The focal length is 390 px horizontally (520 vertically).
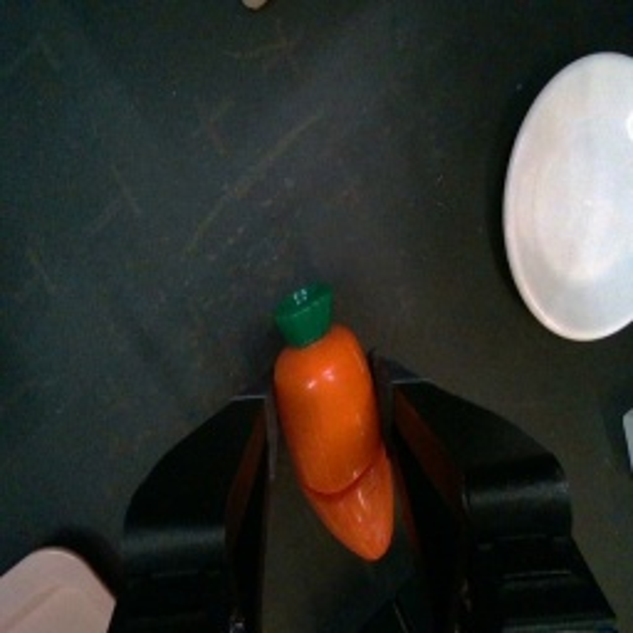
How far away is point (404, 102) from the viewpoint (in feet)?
0.544

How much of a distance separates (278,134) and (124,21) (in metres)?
0.064

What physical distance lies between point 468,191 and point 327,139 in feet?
0.222

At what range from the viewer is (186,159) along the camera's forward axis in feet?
0.508

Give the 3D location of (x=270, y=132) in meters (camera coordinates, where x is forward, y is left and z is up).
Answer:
(0.158, 0.019, 0.058)

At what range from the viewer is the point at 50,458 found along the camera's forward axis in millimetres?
162

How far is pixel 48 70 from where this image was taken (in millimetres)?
143

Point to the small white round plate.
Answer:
(582,194)

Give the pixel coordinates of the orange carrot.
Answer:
(339, 446)

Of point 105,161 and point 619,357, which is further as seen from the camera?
point 619,357

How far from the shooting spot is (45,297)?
0.155 metres

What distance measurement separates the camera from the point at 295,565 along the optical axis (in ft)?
0.631

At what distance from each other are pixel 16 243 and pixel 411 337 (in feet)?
0.552

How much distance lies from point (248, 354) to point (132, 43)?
10.2 cm

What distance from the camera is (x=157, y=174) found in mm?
154

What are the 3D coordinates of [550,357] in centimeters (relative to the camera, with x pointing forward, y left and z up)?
(19.9, -12.0, -1.5)

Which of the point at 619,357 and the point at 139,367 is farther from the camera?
the point at 619,357

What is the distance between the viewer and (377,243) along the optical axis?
173 mm
